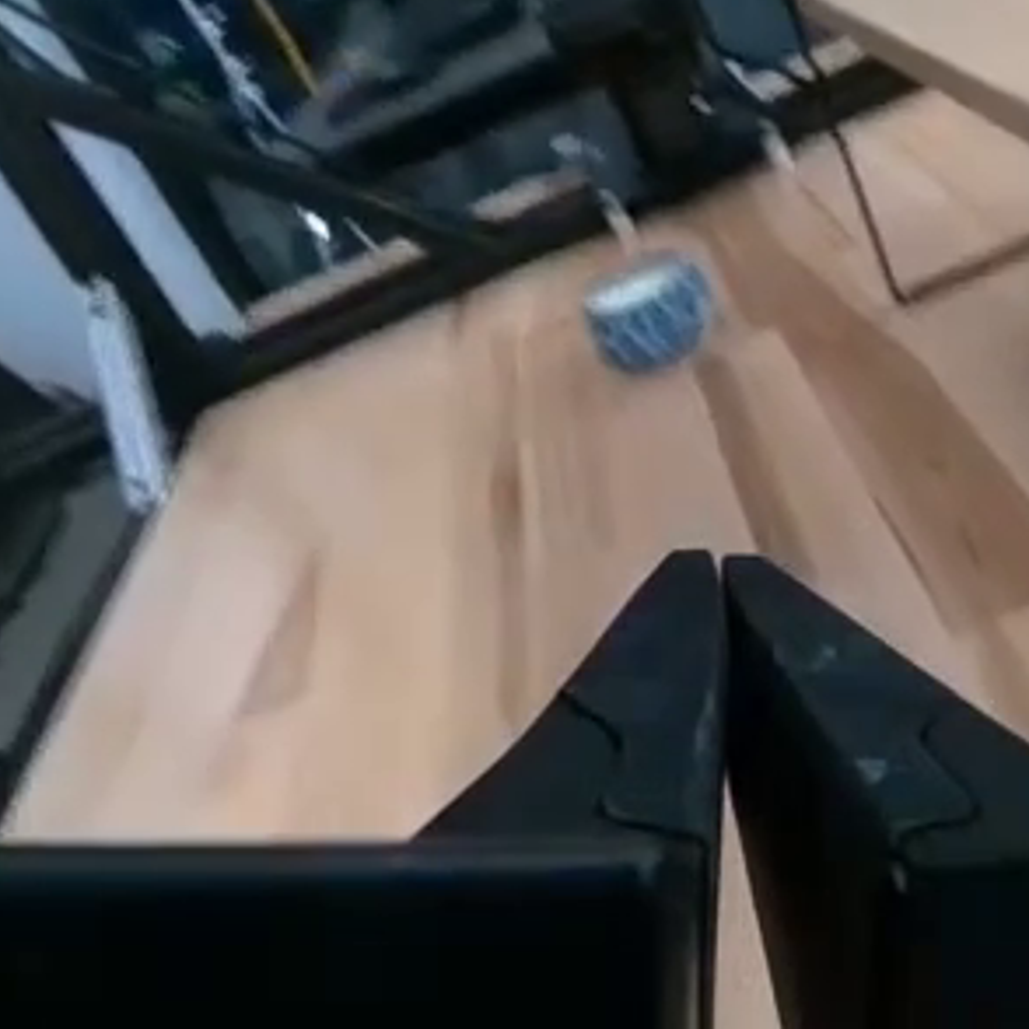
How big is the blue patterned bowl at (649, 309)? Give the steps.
True size ≈ 6.0 cm
Edges: (596, 343), (708, 287)
Size in the image = √((708 - 596)² + (343 - 287)²) = 125 px
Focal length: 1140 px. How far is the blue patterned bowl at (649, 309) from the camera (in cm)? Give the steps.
Depth = focal length · true size / size in the image = 1140 · 6.0 / 125 = 54.7 cm
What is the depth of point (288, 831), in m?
0.374
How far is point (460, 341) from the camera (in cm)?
68.5
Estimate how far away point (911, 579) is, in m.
0.356
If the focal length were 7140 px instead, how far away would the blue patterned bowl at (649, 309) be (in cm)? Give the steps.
Depth = focal length · true size / size in the image = 7140 · 6.0 / 125 = 342.7 cm
